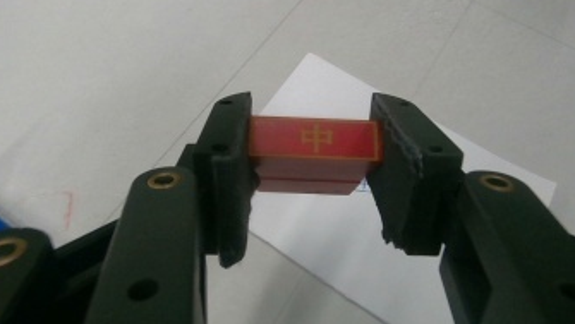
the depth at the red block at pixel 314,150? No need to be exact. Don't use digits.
ninety-nine millimetres

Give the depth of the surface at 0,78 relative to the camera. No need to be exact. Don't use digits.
two hundred eight millimetres

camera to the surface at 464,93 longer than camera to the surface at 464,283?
yes

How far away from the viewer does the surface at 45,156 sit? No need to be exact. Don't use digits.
one hundred ninety millimetres

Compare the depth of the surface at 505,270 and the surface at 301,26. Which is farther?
the surface at 301,26

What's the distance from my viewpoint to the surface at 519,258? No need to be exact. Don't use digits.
fifty-eight millimetres

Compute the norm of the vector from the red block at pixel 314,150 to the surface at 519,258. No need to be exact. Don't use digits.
fifty-three millimetres

